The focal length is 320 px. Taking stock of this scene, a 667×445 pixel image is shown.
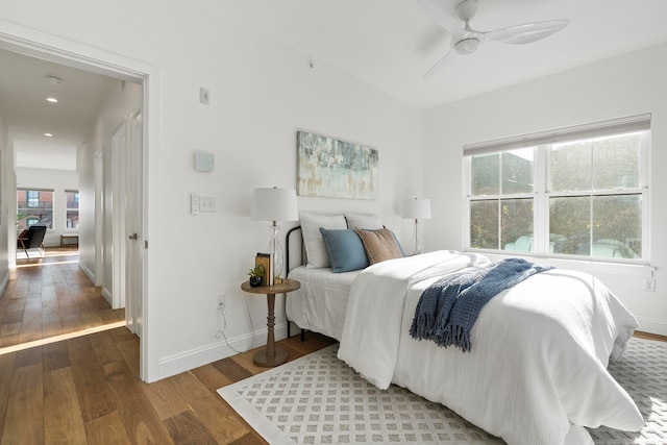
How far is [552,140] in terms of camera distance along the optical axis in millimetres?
3615

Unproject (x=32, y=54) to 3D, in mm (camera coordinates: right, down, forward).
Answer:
(-1688, -942, 1814)

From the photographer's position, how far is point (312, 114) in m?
3.21

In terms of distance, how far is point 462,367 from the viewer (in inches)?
65.2

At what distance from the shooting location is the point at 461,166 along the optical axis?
4355mm

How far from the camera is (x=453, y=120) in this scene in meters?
4.43

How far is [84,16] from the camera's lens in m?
1.90

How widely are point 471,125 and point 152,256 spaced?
398cm

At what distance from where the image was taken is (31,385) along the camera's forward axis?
210 cm

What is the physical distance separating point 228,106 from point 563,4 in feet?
8.75

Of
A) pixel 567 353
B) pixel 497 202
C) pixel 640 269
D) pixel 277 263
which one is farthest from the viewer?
pixel 497 202

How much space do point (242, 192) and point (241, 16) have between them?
1385 millimetres

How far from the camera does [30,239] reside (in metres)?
7.93

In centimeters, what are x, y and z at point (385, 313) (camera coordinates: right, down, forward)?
(33, 57, 204)

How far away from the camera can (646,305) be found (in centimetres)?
311

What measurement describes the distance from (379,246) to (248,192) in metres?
1.26

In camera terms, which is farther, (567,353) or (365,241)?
(365,241)

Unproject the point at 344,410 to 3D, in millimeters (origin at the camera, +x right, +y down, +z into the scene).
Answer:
(62, 1066, 1837)

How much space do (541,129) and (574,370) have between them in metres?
3.16

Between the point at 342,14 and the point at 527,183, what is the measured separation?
287cm

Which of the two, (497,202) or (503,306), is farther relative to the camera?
(497,202)

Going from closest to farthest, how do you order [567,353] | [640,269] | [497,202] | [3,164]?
[567,353] < [640,269] < [497,202] < [3,164]

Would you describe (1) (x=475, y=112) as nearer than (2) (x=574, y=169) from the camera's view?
No
